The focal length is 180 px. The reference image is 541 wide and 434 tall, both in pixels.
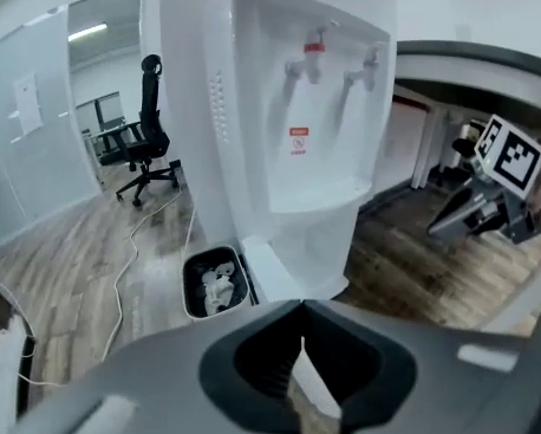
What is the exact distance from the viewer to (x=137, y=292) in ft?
2.216

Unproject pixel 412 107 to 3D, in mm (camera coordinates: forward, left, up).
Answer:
(762, -845, 676)

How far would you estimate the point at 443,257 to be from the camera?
24.28 inches

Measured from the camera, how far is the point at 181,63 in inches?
12.20

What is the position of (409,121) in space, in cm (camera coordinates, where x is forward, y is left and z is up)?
(80.9, -83.8, 59.6)

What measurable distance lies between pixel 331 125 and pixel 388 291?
2.093ft

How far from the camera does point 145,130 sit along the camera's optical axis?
4.055 feet

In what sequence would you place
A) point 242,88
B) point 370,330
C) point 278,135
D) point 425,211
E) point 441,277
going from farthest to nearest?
1. point 425,211
2. point 441,277
3. point 278,135
4. point 242,88
5. point 370,330

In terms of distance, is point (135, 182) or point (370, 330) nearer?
point (370, 330)

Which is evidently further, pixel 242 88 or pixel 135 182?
pixel 135 182

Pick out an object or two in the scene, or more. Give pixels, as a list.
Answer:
- white water dispenser (304, 86)

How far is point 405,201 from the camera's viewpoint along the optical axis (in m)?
1.027

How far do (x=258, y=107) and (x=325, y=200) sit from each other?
178 millimetres

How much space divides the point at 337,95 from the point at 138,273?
1.030m

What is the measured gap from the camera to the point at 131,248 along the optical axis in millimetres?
910

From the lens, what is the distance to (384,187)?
985mm

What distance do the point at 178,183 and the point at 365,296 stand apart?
1678mm

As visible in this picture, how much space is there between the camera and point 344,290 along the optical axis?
61.2cm
